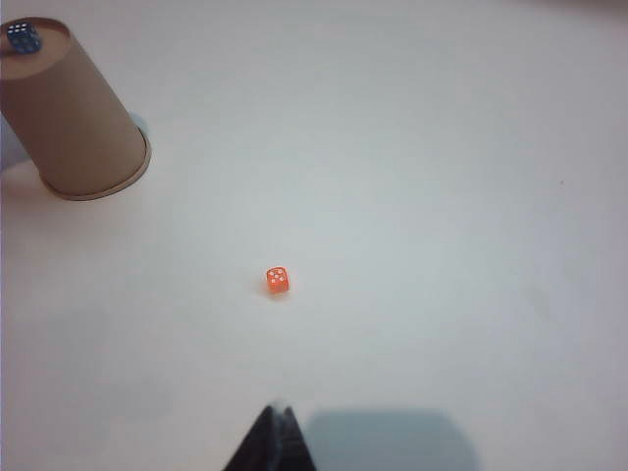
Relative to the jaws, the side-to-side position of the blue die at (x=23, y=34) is 15 cm to the left.
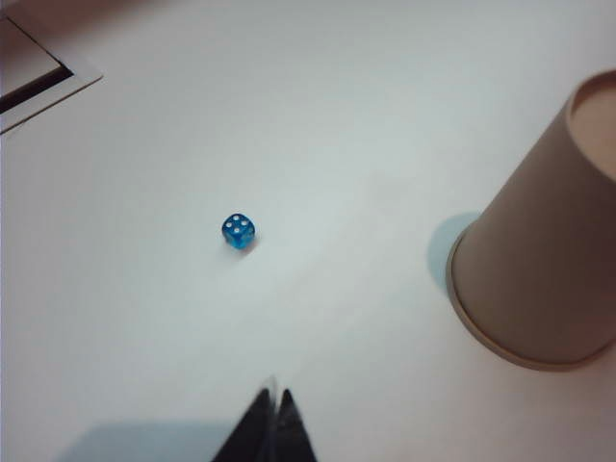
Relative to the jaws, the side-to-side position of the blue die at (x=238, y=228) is 3 cm to the left.
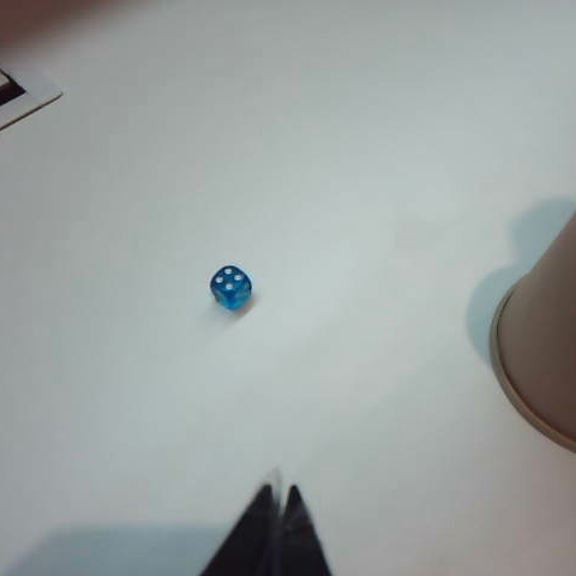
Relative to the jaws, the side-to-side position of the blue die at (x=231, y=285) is 3 cm to the left.
